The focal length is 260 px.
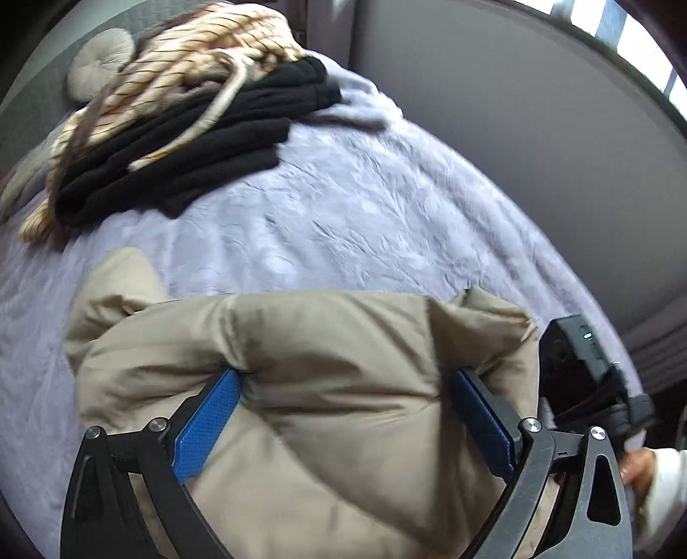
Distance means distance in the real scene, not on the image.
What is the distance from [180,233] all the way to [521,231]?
0.404m

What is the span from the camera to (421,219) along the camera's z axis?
0.899 feet

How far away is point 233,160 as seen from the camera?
0.933ft

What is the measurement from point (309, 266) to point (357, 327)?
5.78 inches

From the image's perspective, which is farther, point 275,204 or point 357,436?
point 275,204

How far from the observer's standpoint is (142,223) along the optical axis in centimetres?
25.9

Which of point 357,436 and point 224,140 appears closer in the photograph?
point 357,436

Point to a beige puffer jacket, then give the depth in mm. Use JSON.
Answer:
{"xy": [326, 344], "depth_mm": 106}

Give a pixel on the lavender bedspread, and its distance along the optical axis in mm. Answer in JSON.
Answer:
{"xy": [365, 215], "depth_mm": 274}

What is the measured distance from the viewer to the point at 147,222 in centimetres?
26.1

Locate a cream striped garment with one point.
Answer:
(193, 65)

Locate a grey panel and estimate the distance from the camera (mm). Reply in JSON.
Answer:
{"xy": [515, 129], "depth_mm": 549}

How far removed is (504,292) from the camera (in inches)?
8.87

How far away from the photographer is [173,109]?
0.248 meters

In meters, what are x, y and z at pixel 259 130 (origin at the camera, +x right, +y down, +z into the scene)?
(-0.111, -0.211, 0.282)

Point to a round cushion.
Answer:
[101, 60]

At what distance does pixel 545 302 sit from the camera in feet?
0.756

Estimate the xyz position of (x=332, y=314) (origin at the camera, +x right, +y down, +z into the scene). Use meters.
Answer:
(-0.006, 0.009, 0.111)

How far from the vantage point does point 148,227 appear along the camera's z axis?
0.849 feet

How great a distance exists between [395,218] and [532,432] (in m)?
0.247

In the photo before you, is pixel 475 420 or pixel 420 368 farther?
pixel 420 368

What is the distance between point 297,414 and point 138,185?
13.17 inches
